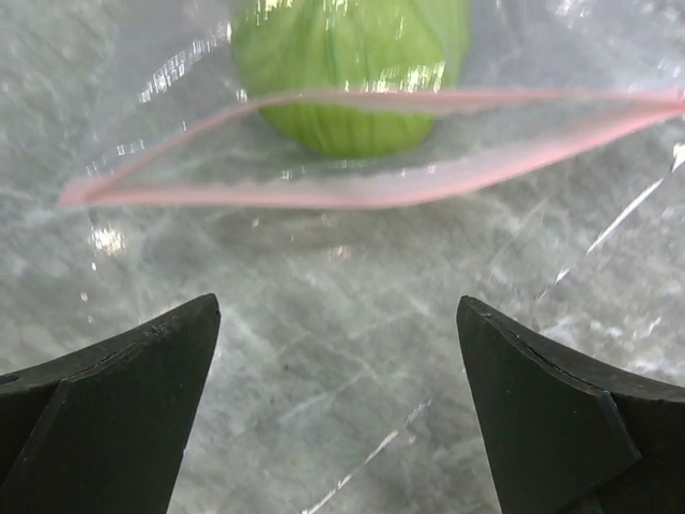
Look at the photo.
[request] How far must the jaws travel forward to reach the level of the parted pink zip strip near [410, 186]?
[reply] The axial distance from the jaws to the parted pink zip strip near [410, 186] is 8.9 cm.
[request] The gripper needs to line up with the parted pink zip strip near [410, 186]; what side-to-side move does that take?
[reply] Centering the tool tip on the parted pink zip strip near [410, 186] calls for a sideways translation of 3.6 cm to the right.
